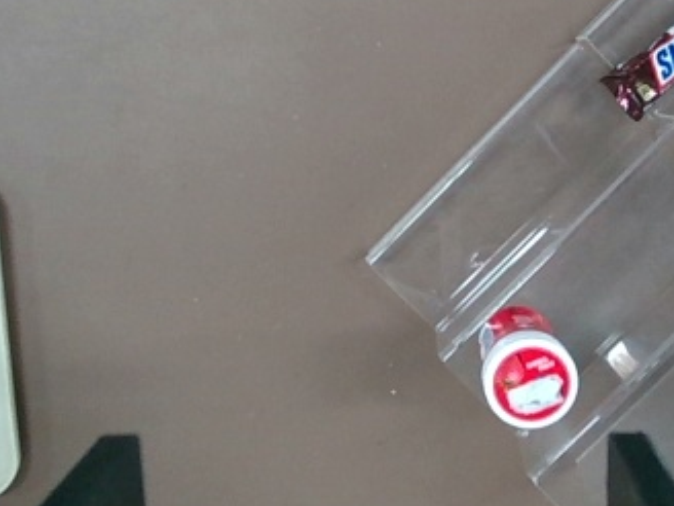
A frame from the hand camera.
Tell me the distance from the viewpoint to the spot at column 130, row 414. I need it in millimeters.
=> I'd estimate 673 millimeters.
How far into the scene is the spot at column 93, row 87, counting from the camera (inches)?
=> The camera is 24.7 inches from the spot at column 93, row 87.
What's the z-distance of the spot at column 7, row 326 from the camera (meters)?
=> It's about 0.667 meters away.
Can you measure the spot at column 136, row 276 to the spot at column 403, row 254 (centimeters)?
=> roughly 20.5 centimeters
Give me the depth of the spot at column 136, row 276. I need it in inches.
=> Around 25.7 inches.
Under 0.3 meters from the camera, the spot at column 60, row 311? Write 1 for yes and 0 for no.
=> 0
